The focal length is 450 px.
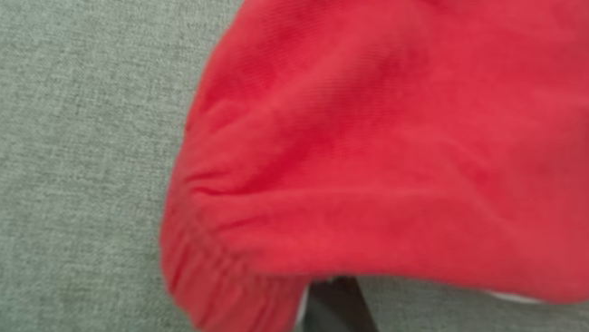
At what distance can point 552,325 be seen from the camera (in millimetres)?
113

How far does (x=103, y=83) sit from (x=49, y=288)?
60 millimetres

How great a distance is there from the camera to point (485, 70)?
0.106m

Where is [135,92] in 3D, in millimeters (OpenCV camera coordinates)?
(-45, -21, 126)

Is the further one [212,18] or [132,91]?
[212,18]

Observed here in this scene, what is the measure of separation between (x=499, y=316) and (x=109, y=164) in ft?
0.347

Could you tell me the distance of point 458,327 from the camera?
0.107 m

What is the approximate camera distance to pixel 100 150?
4.44 inches

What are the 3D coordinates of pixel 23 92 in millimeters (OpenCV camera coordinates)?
(-72, -20, 117)

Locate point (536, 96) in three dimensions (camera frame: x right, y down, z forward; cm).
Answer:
(5.8, -1.6, 10.6)

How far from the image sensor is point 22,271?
0.300ft

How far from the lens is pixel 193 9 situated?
155 millimetres

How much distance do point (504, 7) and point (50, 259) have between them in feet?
0.402

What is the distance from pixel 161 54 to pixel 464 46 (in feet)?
0.286

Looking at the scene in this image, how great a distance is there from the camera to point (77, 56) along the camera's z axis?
130 mm

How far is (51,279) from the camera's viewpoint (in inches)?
3.62

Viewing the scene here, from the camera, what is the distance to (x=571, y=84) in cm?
11.1

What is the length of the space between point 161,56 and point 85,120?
33mm
